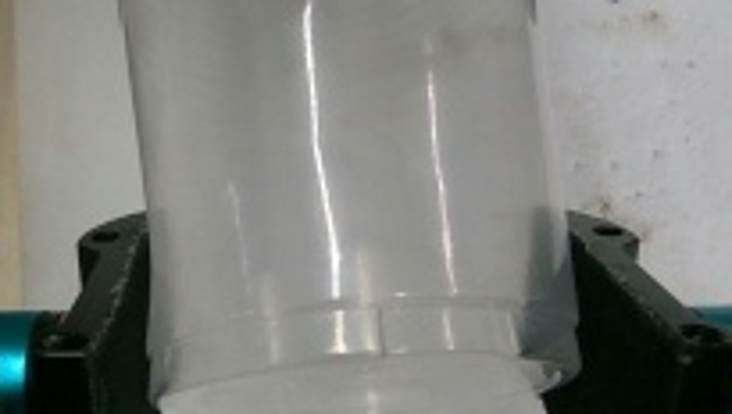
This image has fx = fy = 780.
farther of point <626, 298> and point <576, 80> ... point <576, 80>
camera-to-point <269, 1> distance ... 3.1 inches
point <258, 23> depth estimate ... 3.1 inches
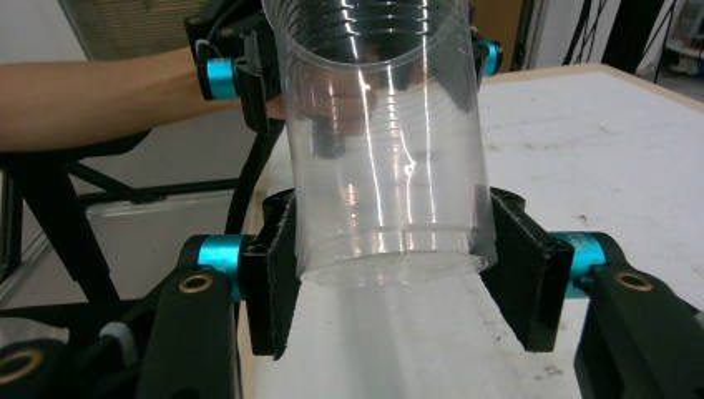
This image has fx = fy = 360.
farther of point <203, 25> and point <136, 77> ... point <136, 77>
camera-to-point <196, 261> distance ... 2.9 inches
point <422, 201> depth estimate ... 3.0 inches
